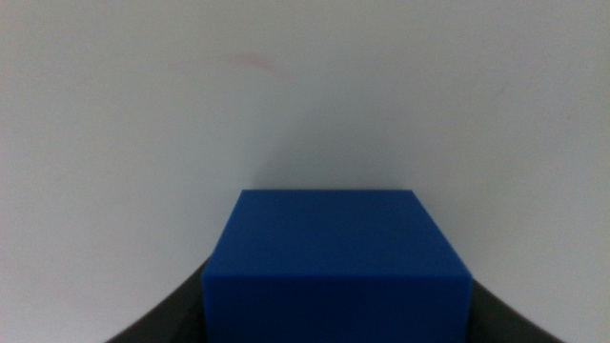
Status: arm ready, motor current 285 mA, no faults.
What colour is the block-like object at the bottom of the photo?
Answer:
Dark blue
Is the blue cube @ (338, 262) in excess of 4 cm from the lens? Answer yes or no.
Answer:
Yes.
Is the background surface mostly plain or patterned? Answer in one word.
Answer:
Plain
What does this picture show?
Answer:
A dark blue, box-shaped object at the bottom of the view, with dark shapes on either side of it, against a plain pale grey surface.
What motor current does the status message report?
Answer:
285 mA
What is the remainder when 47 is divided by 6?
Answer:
5
